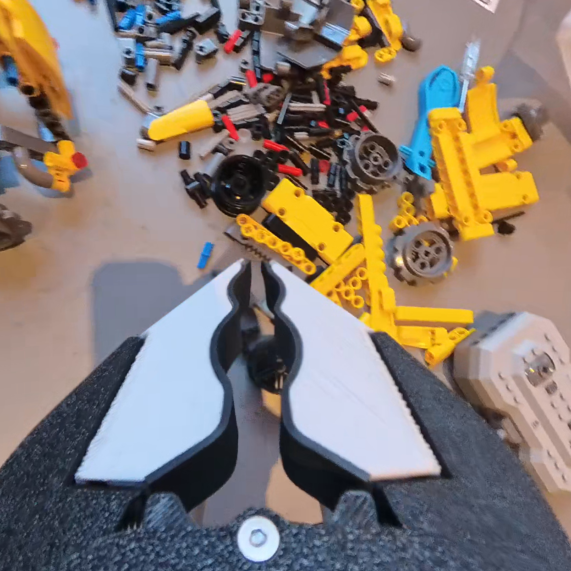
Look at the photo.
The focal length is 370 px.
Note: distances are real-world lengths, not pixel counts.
d(the spot at (159,324), the spot at (52,422)): 3.5 centimetres
the spot at (273,156) camera distance: 23.0 centimetres
more remote of the spot at (159,324) and the spot at (321,252): the spot at (321,252)
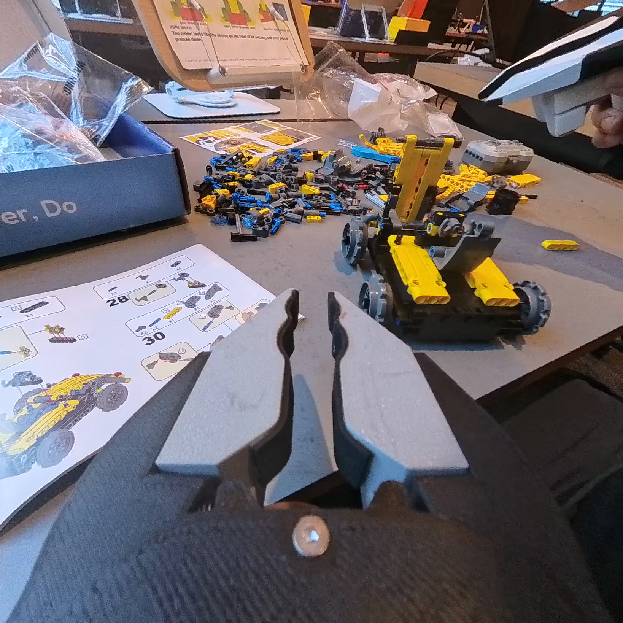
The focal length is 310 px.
d(the spot at (572,142), the spot at (163,6)): 69.4 centimetres
the spot at (291,484) camera distance: 14.2 centimetres
more remote of the spot at (587,368) and the spot at (412,172): the spot at (587,368)
